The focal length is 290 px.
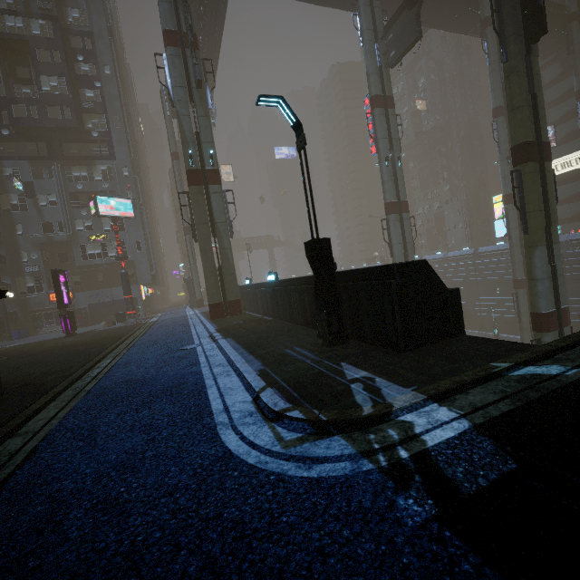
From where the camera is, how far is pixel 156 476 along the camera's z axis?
342 centimetres

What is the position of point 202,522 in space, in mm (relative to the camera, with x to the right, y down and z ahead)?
(-792, 2106, 2627)

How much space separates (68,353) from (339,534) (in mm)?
16221

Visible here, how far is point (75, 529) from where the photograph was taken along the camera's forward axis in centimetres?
278

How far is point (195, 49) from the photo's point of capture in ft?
63.5

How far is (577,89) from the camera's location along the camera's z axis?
35.4 metres

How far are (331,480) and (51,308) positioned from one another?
40.1 metres

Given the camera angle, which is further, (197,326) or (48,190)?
(48,190)

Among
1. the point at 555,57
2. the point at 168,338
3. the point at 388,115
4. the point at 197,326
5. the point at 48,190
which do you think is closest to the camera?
the point at 168,338

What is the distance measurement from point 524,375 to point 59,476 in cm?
673

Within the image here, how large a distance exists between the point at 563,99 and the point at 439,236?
106ft

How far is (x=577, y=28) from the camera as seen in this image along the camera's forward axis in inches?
1371

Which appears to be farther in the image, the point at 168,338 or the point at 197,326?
the point at 197,326

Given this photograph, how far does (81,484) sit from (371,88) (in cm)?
3013

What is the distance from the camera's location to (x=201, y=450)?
3.80 metres

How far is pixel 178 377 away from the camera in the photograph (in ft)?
24.0

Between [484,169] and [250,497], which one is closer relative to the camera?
[250,497]

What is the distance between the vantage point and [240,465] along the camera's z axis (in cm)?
337

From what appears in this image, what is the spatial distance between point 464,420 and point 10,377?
1414 centimetres

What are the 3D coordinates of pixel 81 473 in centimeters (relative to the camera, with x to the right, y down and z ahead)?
(-268, 235, 372)

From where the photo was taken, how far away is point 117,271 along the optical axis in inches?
1467

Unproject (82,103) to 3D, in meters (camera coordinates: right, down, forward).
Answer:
(-23.87, -21.37, 33.28)

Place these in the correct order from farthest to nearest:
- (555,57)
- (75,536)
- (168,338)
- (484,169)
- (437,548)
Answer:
(484,169) > (555,57) > (168,338) > (75,536) > (437,548)
